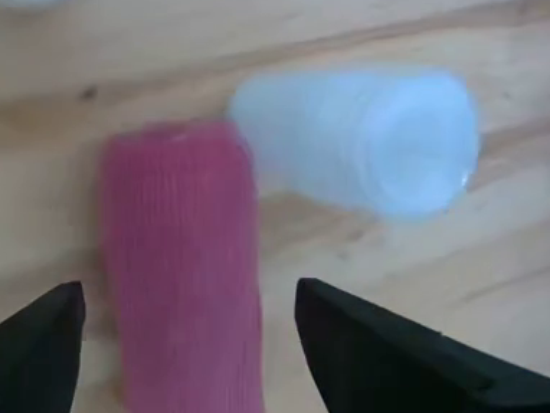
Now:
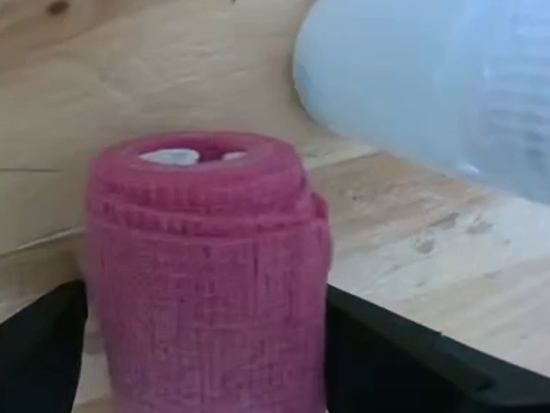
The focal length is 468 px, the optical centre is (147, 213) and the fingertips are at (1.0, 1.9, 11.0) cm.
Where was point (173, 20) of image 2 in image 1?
[159, 101]
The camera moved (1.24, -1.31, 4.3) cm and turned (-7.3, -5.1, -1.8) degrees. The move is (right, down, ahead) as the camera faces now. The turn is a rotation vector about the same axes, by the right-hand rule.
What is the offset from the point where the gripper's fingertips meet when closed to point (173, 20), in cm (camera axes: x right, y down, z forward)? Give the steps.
In image 1: (159, 101)
Lens distortion: small
Without the rotation = (159, 101) rotated by (7.3, 5.1, 1.8) degrees = (207, 36)
Parallax in x = 207 − 173 = 34 px
Pixels from centre = 207 − 147 = 60 px
Depth = (focal length × move right − pixels from centre × move ahead) / parallax = (468 × 1.24 − 60 × 4.3) / 34 = (580.32 − 258) / 34 = 322.32 / 34 = 9.5 cm
Right of the camera = (x − centre x) × depth / focal length = (173 − 147) × 9.5 / 468 = 0.5 cm
Down from the camera = (y − centre y) × depth / focal length = (20 − 213) × 9.5 / 468 = -3.9 cm
Offset = (right, down, depth) − fingertips = (0.5, -3.9, 9.5) − (1.0, 1.9, 11.0) = (-0.5, -5.8, -1.5) cm
Is that point where the fingertips would close? no
